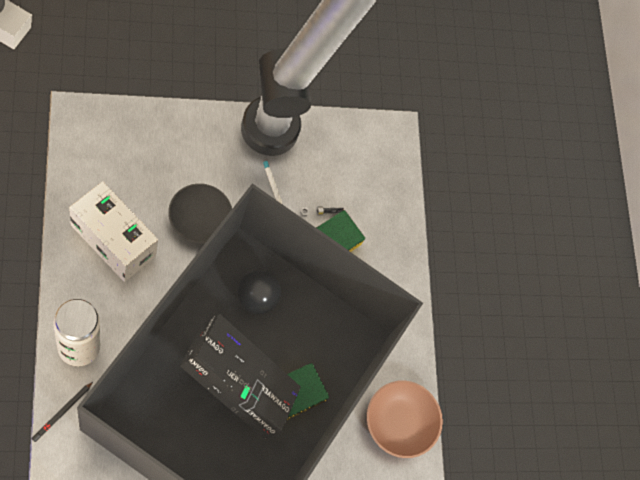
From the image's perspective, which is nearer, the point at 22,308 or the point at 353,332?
the point at 353,332

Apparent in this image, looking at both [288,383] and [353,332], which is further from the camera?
[353,332]

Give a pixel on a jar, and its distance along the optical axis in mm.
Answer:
(77, 332), 1426 mm

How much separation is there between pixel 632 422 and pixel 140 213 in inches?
53.74

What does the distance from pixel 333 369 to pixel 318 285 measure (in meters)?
0.136

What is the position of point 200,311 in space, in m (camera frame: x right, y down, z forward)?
(-0.183, 0.109, 1.623)

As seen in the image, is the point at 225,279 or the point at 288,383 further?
the point at 225,279

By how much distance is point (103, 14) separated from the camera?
8.410 feet

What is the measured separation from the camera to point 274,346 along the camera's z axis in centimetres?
162.6

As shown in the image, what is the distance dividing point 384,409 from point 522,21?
1496 mm

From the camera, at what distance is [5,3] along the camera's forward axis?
4.379 feet

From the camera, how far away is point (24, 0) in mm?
2536

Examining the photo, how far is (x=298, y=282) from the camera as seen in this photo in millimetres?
1669

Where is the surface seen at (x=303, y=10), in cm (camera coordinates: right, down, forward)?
(-4.2, -57.8, 267.4)

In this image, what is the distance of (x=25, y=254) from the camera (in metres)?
2.326

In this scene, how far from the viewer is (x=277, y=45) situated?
8.613 ft

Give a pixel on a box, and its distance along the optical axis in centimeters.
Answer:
(241,376), 148.1 centimeters

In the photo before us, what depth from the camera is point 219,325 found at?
4.890 ft

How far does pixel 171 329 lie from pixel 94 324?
0.190m
